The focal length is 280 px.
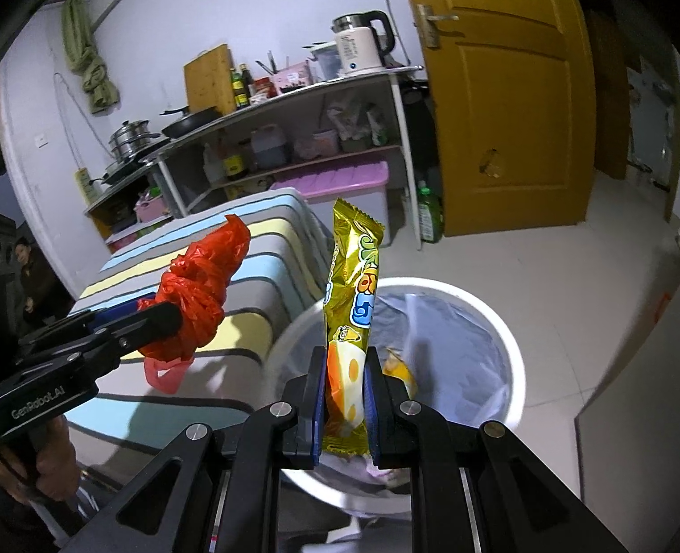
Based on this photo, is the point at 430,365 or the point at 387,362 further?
the point at 387,362

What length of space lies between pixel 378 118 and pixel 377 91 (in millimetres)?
156

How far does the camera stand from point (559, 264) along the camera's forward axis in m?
0.866

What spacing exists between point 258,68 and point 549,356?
5.531 feet

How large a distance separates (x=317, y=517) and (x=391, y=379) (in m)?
0.208

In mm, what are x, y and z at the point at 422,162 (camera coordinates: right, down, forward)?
(362, -505, 1103)

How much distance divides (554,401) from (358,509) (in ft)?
2.317

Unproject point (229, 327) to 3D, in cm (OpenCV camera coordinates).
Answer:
(-10.9, 4.9, 25.3)

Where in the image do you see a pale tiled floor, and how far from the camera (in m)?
(544, 255), 0.918 m

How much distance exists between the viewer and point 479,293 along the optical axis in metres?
0.873

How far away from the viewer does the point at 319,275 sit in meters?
0.529

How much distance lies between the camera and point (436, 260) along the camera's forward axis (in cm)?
105.6

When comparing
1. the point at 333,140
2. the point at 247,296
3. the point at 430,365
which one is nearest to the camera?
the point at 247,296

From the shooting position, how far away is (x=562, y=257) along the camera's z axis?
88.9 centimetres

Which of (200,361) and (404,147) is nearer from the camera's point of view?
(200,361)

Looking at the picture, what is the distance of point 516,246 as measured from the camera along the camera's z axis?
1.003 m

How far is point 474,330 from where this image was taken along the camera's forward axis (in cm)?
26.0

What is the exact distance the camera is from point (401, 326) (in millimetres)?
331
